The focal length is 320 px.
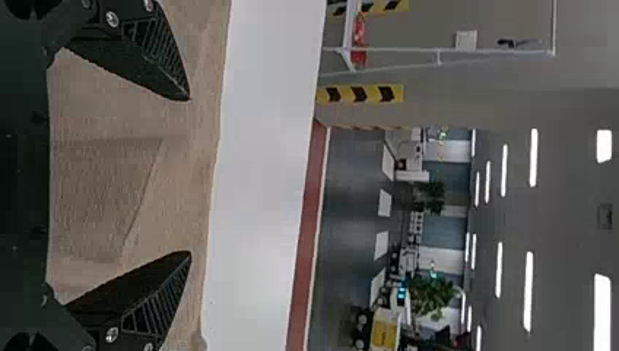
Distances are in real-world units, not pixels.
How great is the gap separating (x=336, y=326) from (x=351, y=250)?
1041mm

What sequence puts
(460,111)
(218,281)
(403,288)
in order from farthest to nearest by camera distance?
1. (403,288)
2. (460,111)
3. (218,281)

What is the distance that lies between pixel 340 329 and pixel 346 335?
1.302ft

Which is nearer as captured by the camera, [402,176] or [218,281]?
[218,281]

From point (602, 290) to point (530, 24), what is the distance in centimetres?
284.8

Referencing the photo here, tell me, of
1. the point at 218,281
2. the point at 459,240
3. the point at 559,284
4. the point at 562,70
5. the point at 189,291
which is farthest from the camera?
the point at 459,240

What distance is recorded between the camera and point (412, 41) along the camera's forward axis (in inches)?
83.61

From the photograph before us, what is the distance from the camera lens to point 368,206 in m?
5.653

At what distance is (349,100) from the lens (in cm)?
226.2

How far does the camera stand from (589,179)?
11.768 ft

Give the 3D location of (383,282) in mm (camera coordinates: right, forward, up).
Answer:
(1706, 7828, -2691)

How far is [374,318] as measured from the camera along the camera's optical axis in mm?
5026

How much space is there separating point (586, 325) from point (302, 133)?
4.514 m

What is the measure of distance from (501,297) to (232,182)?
8512 mm

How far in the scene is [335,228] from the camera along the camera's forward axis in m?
3.849

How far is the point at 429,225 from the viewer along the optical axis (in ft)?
45.821

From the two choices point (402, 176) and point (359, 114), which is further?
point (402, 176)

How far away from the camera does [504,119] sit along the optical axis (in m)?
2.303

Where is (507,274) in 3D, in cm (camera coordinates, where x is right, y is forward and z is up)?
(422.3, 687.8, -218.7)

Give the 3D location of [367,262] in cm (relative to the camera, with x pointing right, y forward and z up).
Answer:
(96.2, 576.3, -160.6)

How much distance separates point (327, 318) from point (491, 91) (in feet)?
10.085

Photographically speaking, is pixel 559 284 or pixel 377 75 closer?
pixel 377 75

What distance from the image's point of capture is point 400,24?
217.0cm
